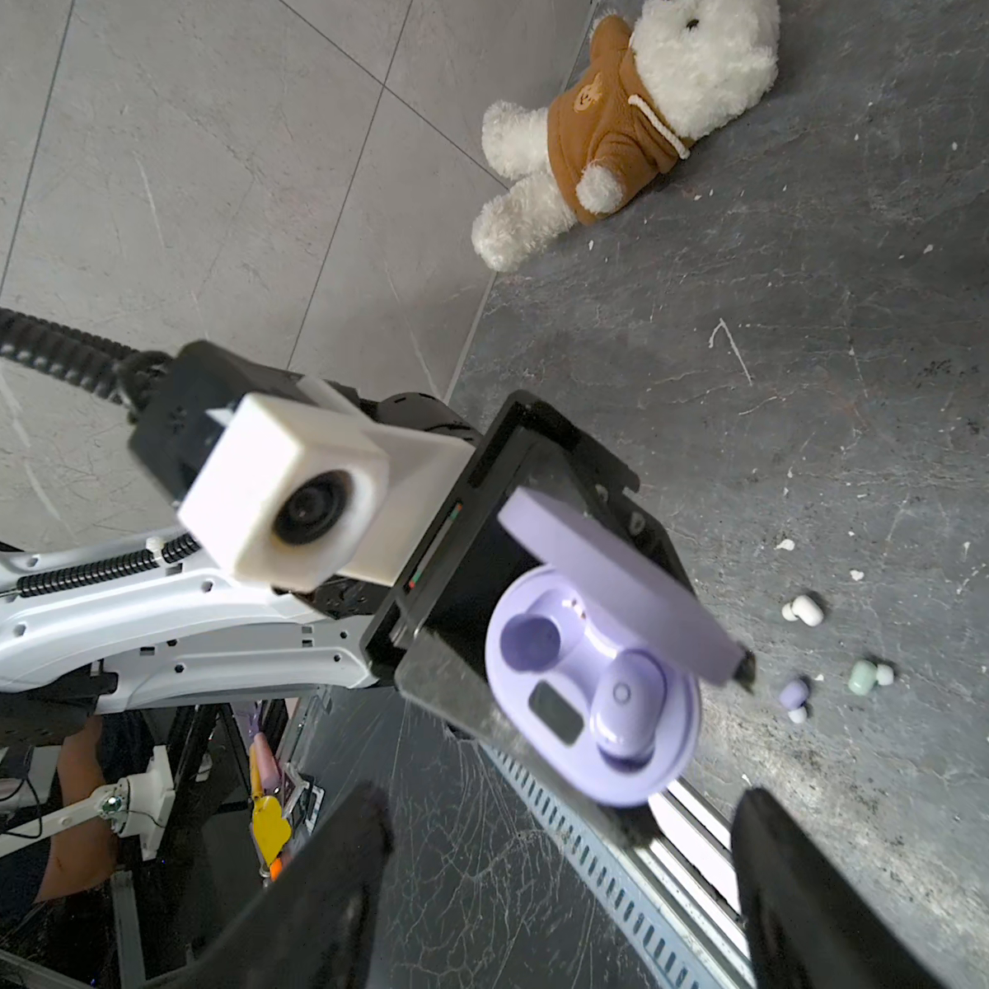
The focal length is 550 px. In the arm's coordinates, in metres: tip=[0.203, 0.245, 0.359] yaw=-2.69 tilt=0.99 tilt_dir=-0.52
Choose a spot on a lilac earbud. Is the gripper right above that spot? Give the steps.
Lilac earbud: at (630, 688)
Spot straight below the gripper: (659, 782)
Error right in the picture ≈ -0.002 m
Error up in the picture ≈ 0.018 m
Picture right, in the arm's axes = (cos(yaw), sin(yaw)) = (cos(-2.69), sin(-2.69)) = (-0.900, -0.436)
Picture up, in the arm's axes = (-sin(yaw), cos(yaw)) = (0.436, -0.900)
Move = error right · picture right + error up · picture up = -0.002 · (-0.900, -0.436) + 0.018 · (0.436, -0.900) = (0.010, -0.015) m
Goal = tip + move = (0.203, 0.245) + (0.010, -0.015) = (0.213, 0.230) m
Length of the move = √(0.010² + (-0.015)²) = 0.018 m
Lined up (within 0.02 m)? 0.018 < 0.02, so yes
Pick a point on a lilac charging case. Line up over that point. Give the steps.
Lilac charging case: at (603, 640)
Spot straight below the gripper: (659, 782)
Error right in the picture ≈ -0.012 m
Error up in the picture ≈ 0.028 m
Picture right, in the arm's axes = (cos(yaw), sin(yaw)) = (cos(-2.69), sin(-2.69)) = (-0.900, -0.436)
Picture up, in the arm's axes = (-sin(yaw), cos(yaw)) = (0.436, -0.900)
Move = error right · picture right + error up · picture up = -0.012 · (-0.900, -0.436) + 0.028 · (0.436, -0.900) = (0.023, -0.020) m
Goal = tip + move = (0.203, 0.245) + (0.023, -0.020) = (0.226, 0.225) m
Length of the move = √(0.023² + (-0.020)²) = 0.030 m
Lined up before the move (within 0.02 m)? 0.030 ≥ 0.02, so no
